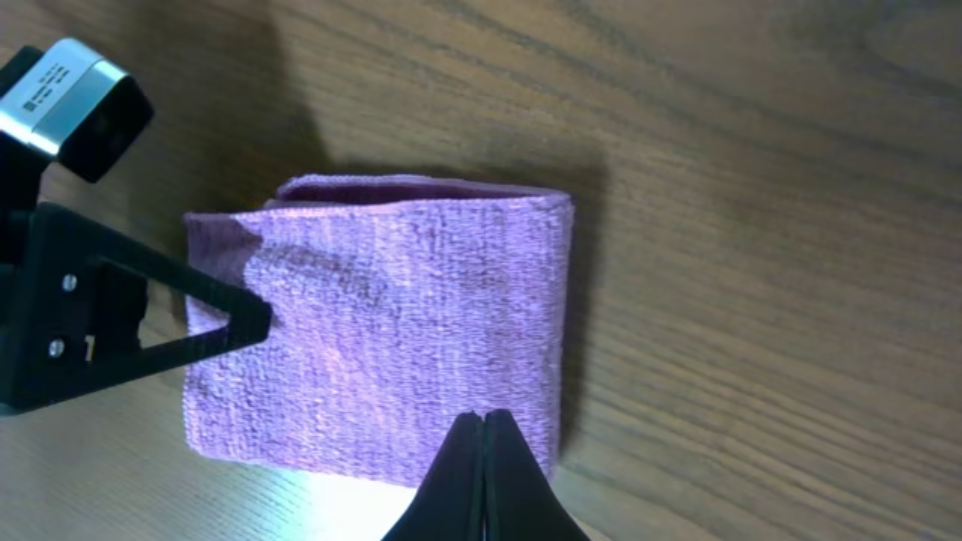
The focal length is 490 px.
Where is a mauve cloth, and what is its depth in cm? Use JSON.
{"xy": [406, 268], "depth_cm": 19.0}
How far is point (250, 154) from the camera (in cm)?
23.6
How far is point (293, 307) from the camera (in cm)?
20.4
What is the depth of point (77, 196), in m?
0.264
